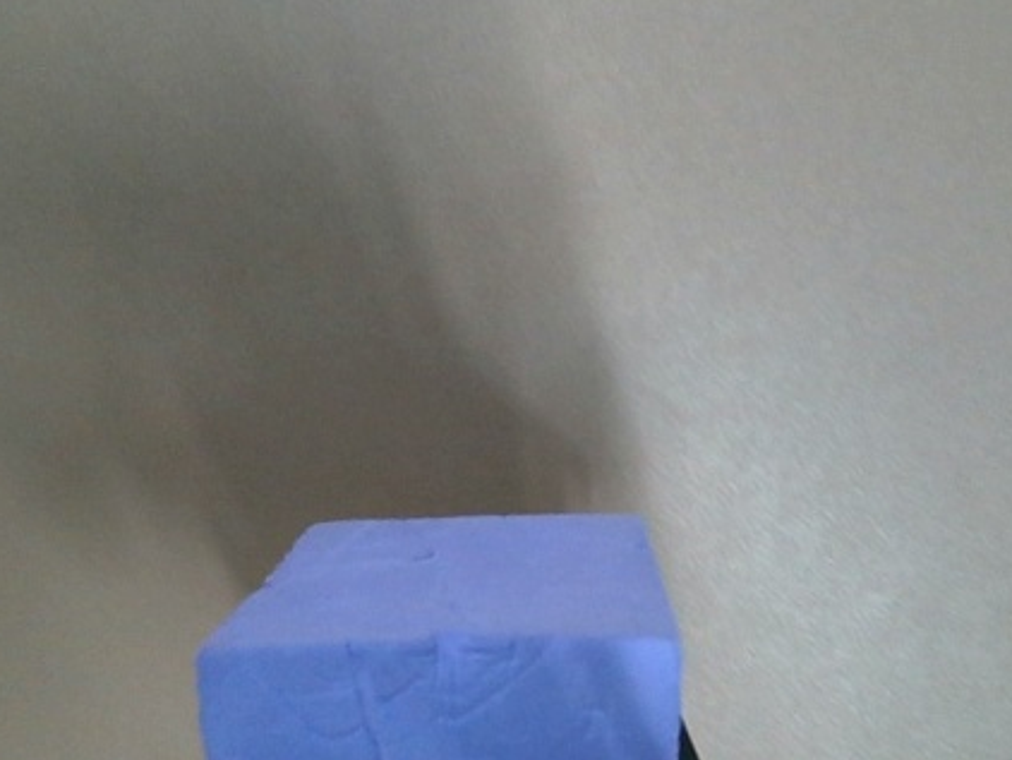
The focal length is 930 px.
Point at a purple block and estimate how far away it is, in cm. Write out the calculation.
Location: (442, 696)
Edge pixels: (205, 734), (677, 734)
Size in the image = 677 - 205 = 472 px
Physical size ≈ 5.5 cm
Depth = focal length · physical size / size in the image = 930 · 5.5 / 472 = 10.8 cm
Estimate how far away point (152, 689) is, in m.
0.207
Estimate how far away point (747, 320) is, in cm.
19.8
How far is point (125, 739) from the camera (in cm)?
20.9
